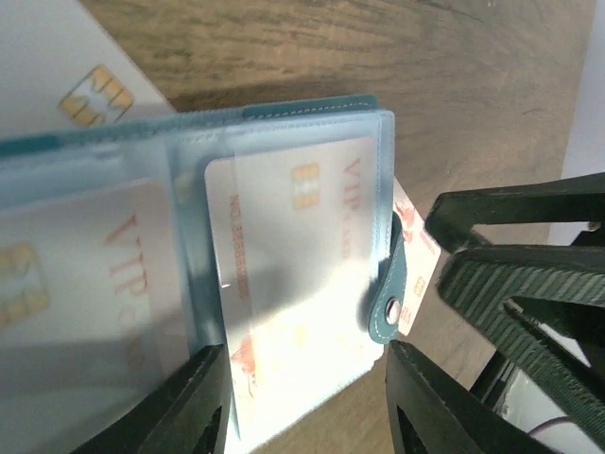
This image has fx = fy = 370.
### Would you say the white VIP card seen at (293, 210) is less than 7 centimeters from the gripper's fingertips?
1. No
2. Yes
2

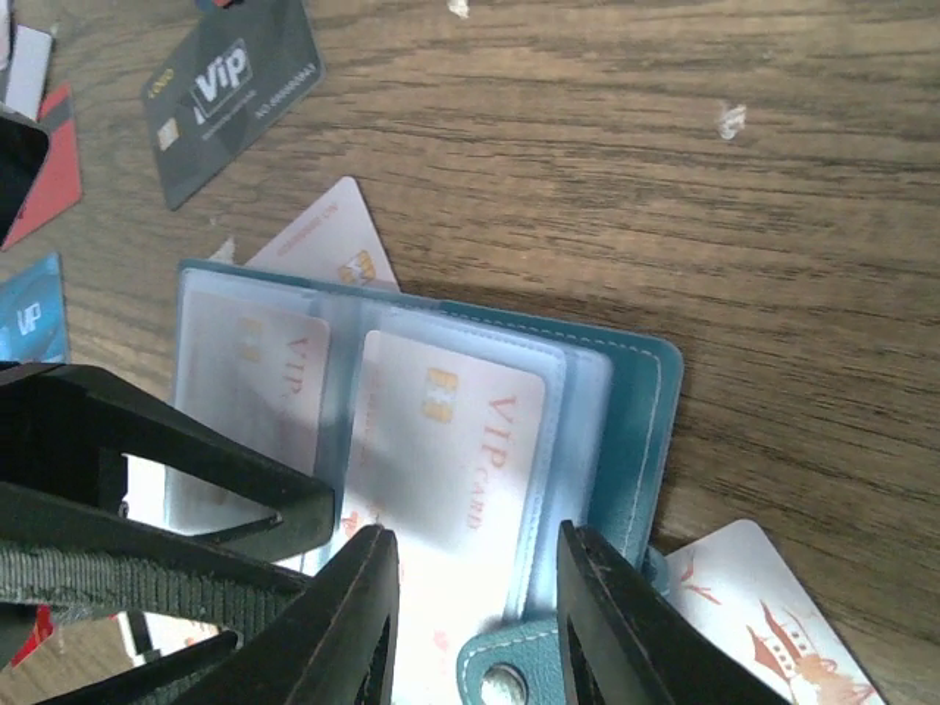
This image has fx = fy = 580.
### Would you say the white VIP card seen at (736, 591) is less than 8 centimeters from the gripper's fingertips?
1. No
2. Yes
2

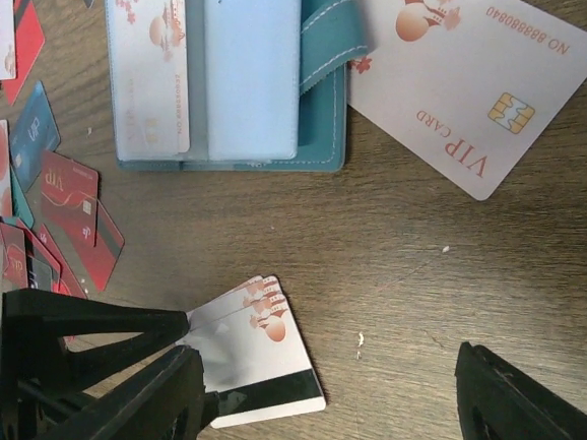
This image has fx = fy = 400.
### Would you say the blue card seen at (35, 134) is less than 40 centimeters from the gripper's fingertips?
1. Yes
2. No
1

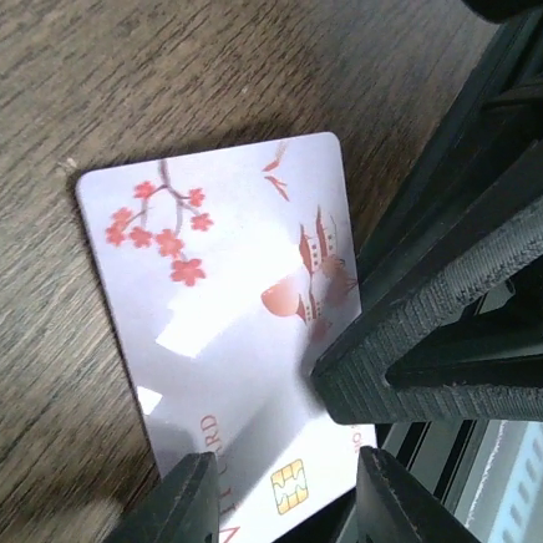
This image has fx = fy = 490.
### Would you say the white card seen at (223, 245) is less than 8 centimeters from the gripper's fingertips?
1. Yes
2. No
1

